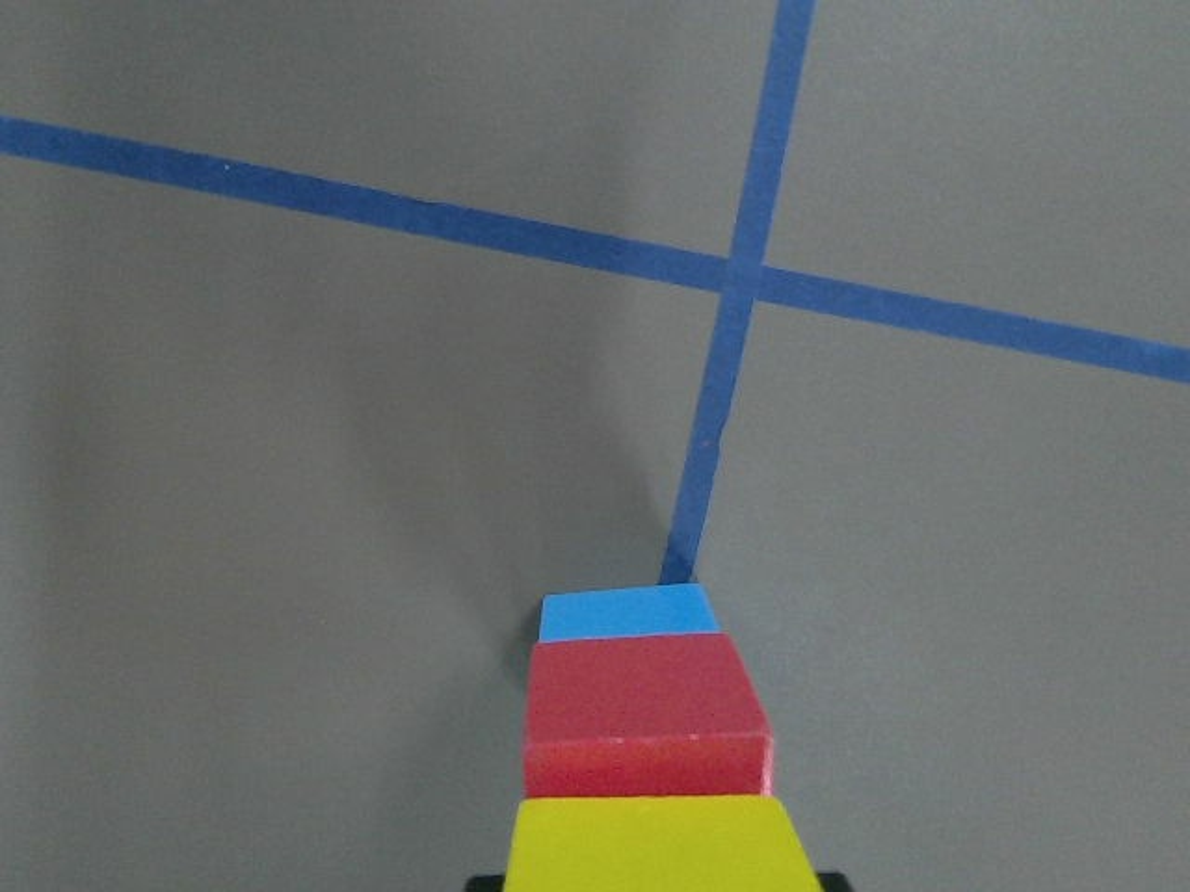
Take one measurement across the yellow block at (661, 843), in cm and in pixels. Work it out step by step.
Real size ≈ 4.8 cm
Edge pixels: (512, 843), (800, 843)
Size in pixels = 800 - 512 = 288 px
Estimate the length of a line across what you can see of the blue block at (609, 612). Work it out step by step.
Real size ≈ 4.6 cm
Edge pixels: (542, 617), (709, 607)
Size in pixels = √((709 - 542)² + (617 - 607)²) = 167 px
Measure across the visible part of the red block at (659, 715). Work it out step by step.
Real size ≈ 4.9 cm
Edge pixels: (528, 717), (762, 714)
Size in pixels = √((762 - 528)² + (717 - 714)²) = 234 px
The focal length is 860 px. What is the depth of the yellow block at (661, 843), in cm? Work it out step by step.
Distance from the camera = focal length × real size / size in pixels = 860 × 4.8 / 288 = 14.3 cm
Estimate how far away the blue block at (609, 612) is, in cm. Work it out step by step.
Distance from the camera = focal length × real size / size in pixels = 860 × 4.6 / 167 = 23.7 cm
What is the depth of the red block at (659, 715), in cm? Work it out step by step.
Distance from the camera = focal length × real size / size in pixels = 860 × 4.9 / 234 = 18.0 cm
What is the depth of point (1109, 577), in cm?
27.0
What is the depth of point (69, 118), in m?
0.233
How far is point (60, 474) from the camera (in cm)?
25.1
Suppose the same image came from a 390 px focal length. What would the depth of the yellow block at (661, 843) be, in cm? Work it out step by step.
Distance from the camera = focal length × real size / size in pixels = 390 × 4.8 / 288 = 6.5 cm
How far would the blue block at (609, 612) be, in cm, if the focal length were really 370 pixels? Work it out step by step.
Distance from the camera = focal length × real size / size in pixels = 370 × 4.6 / 167 = 10.2 cm
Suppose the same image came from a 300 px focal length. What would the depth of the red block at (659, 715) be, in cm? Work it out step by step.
Distance from the camera = focal length × real size / size in pixels = 300 × 4.9 / 234 = 6.3 cm
